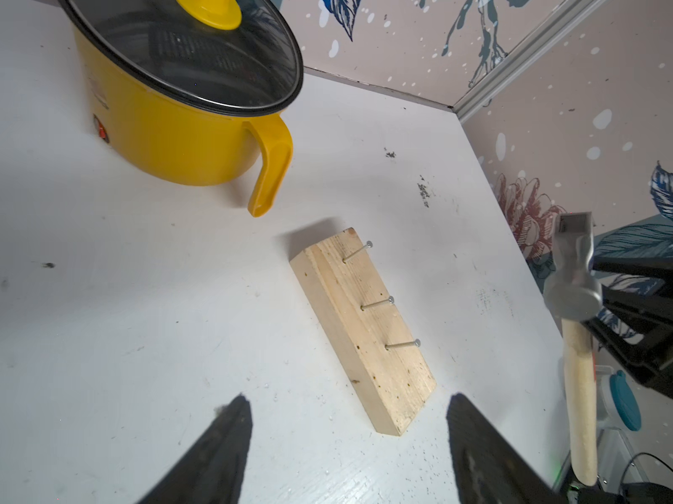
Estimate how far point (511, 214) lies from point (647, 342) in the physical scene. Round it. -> 63 centimeters
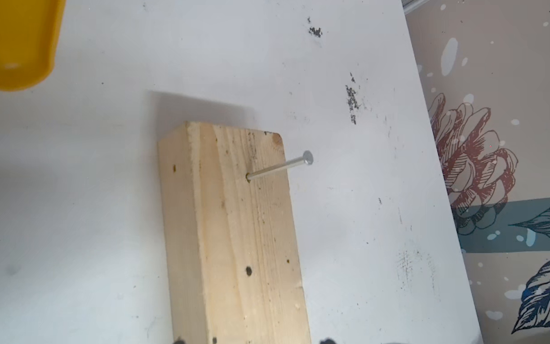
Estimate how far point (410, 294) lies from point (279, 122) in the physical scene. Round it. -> 29 centimeters
